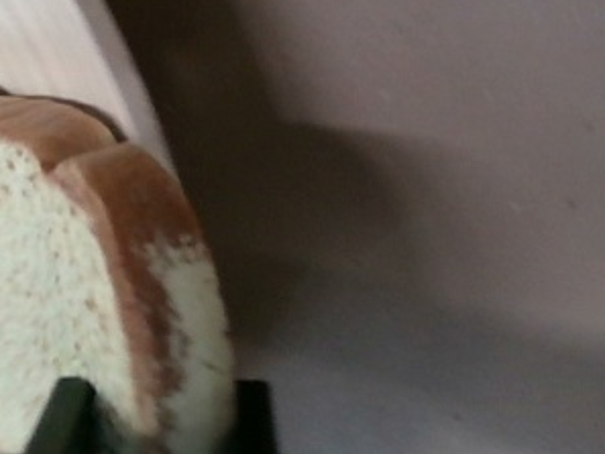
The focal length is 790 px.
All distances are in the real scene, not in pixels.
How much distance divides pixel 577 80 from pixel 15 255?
0.394ft

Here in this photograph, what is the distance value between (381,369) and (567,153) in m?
0.073

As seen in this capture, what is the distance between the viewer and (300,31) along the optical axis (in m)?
0.171

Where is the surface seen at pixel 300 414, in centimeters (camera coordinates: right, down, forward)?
(-0.1, 5.0, 21.9)

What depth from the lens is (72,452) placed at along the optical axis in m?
0.138

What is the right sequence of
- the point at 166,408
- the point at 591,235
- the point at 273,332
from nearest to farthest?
the point at 166,408, the point at 591,235, the point at 273,332

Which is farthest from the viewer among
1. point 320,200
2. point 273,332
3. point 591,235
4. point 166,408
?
point 273,332

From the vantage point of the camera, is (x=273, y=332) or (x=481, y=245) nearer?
(x=481, y=245)

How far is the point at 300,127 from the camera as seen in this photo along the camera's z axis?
0.182 metres

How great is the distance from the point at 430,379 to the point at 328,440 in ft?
0.129

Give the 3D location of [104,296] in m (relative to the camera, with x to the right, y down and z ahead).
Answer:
(-0.035, 0.012, 0.138)

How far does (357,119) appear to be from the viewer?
17.4cm

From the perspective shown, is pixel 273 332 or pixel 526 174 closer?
pixel 526 174

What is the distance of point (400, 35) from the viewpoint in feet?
0.531

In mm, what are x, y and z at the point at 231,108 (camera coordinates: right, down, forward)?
(-17, -29, 188)

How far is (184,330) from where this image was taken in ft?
0.454

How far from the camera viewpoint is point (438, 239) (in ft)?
0.585

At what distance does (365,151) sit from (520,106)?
3.5 cm

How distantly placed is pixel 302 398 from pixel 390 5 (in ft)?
0.355

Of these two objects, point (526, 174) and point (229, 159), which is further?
point (229, 159)

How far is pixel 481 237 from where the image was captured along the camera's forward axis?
0.568ft

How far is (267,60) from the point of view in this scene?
0.178 meters

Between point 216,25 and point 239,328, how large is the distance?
83 mm
